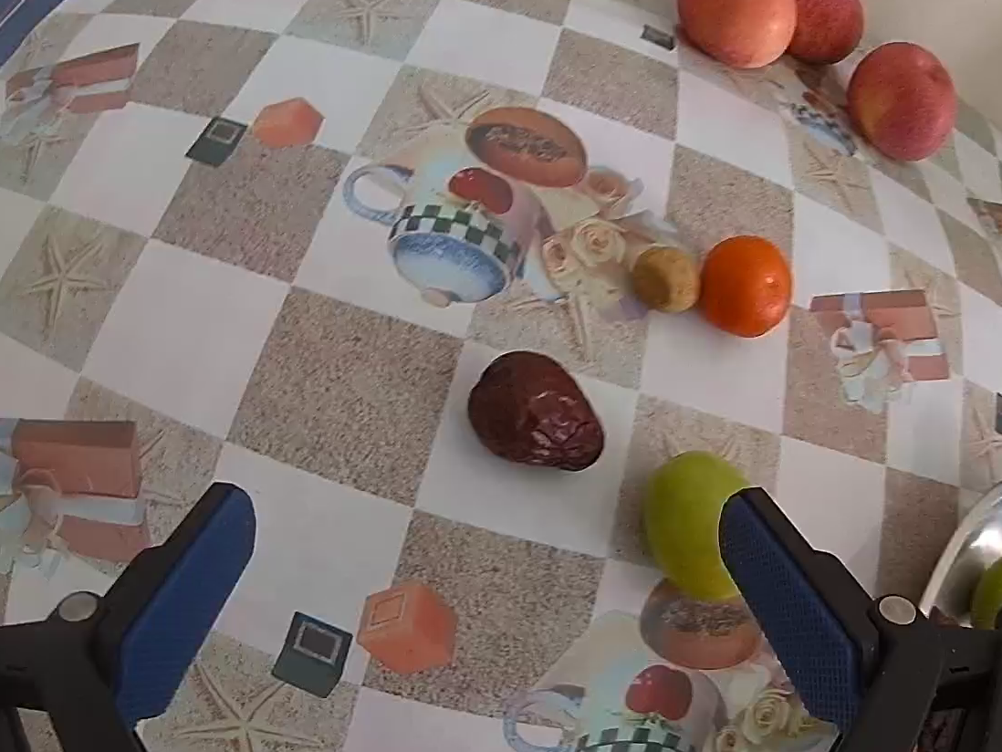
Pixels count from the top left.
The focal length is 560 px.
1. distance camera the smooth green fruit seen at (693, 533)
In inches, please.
5.8 inches
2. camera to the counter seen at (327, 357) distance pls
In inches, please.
7.2 inches
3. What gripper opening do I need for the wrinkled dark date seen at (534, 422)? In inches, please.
1.6 inches
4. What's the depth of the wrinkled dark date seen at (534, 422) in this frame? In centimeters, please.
15.6 centimeters
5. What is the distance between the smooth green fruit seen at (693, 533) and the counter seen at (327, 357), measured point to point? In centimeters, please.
12.9 centimeters
